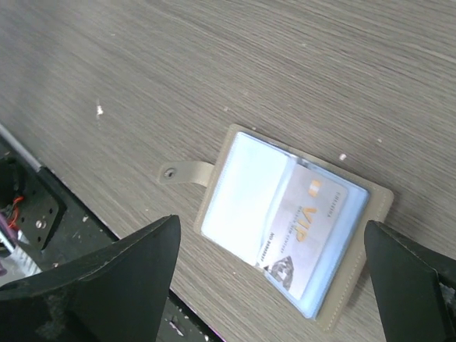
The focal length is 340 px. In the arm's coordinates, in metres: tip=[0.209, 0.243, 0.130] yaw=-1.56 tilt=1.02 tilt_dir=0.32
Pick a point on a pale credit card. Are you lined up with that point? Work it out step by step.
Pale credit card: pixel (313, 195)
Spot straight below the gripper: (326, 221)
Error right in the picture: about -0.012 m
Error up in the picture: about 0.018 m
Picture right, in the arm's axes = (cos(yaw), sin(yaw)) = (cos(-1.56), sin(-1.56)) = (0.011, -1.000)
Picture up, in the arm's axes = (-sin(yaw), cos(yaw)) = (1.000, 0.011)
Move = error right * picture right + error up * picture up = -0.012 * (0.011, -1.000) + 0.018 * (1.000, 0.011) = (0.018, 0.012) m
Goal = tip + move = (0.209, 0.243) + (0.018, 0.012) = (0.227, 0.255) m
Length of the move = sqrt(0.018^2 + 0.012^2) = 0.022 m
Lined up (within 0.02 m)? 0.022 >= 0.02, so no
